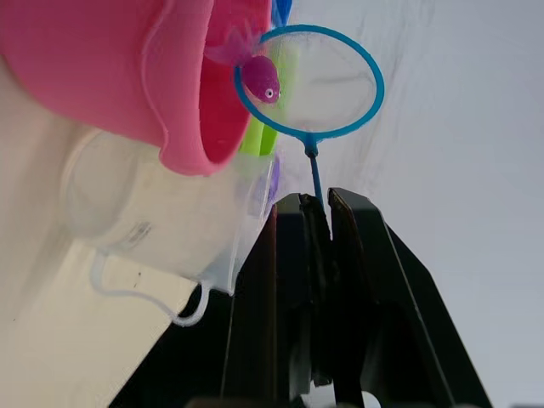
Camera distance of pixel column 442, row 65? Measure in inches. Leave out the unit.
21.1
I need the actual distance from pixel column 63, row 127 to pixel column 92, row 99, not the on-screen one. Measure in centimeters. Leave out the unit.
5.8
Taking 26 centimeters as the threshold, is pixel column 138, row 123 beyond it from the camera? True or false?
False
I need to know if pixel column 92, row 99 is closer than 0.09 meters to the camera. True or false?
False
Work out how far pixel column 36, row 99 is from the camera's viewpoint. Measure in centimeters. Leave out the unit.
14.4
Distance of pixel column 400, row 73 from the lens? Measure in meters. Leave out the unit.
0.552
